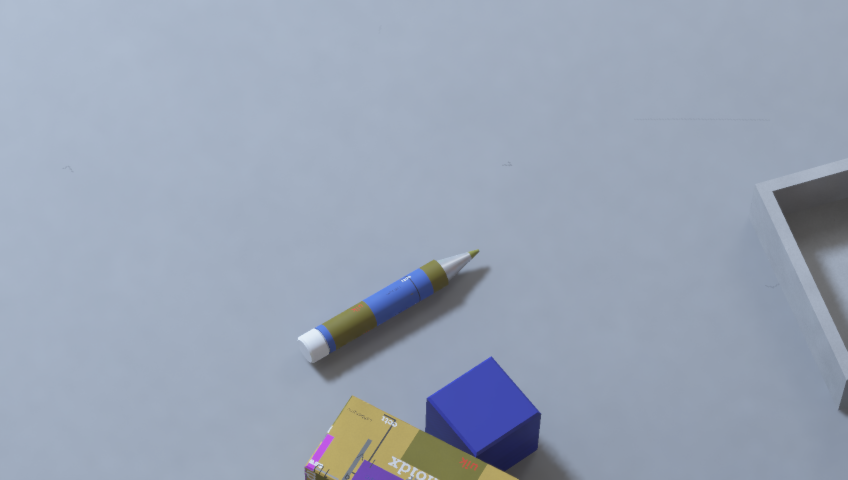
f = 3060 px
Please compute the straight-line distance between the marker at pixel (381,306) and the point at (847,378). No need to be exact.
around 23cm
depth of the marker at pixel (381,306)
No need to be exact.
around 153cm
What's the depth of the cube at pixel (485,416) in this frame? No need to be exact.
around 147cm
Need depth of the point at (156,445) from the camera. No need to be exact.
around 150cm
